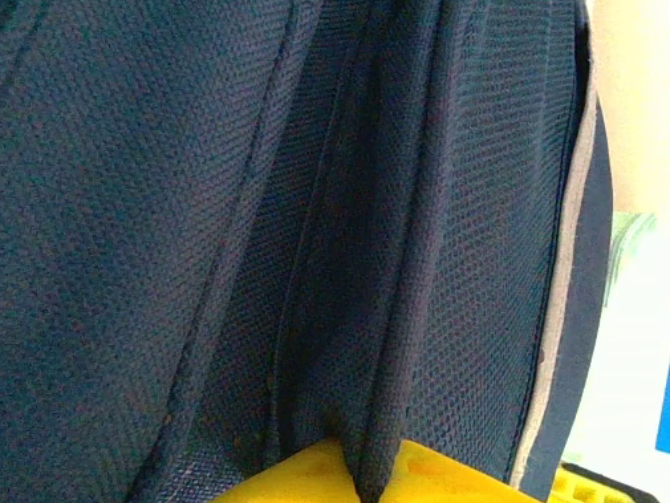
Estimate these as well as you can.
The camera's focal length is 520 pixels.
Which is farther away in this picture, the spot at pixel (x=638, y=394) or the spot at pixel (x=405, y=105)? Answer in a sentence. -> I think the spot at pixel (x=638, y=394).
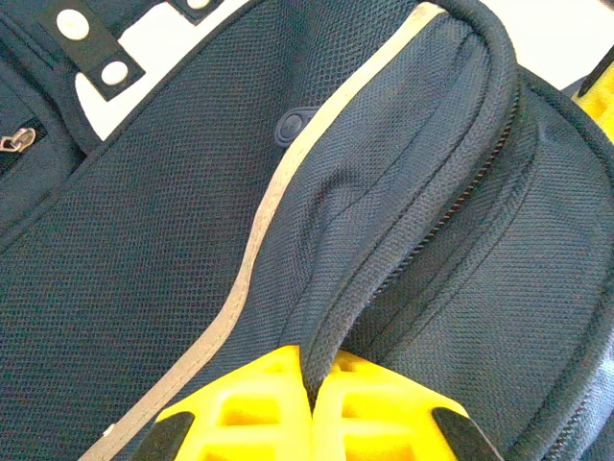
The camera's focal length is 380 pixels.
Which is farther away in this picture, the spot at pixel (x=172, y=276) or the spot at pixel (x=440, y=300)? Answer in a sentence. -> I think the spot at pixel (x=172, y=276).
